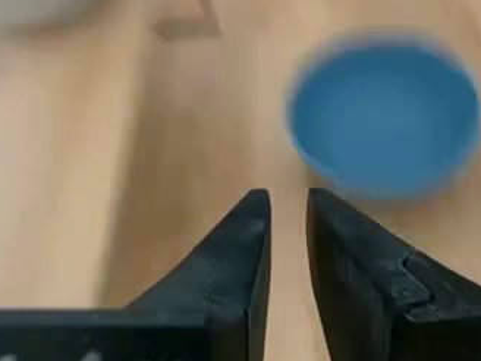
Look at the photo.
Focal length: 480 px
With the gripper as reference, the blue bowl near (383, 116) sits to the right.
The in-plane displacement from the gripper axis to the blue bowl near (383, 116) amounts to 0.100 metres right and 0.074 metres down.
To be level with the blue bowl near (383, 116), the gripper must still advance 0.291 metres.
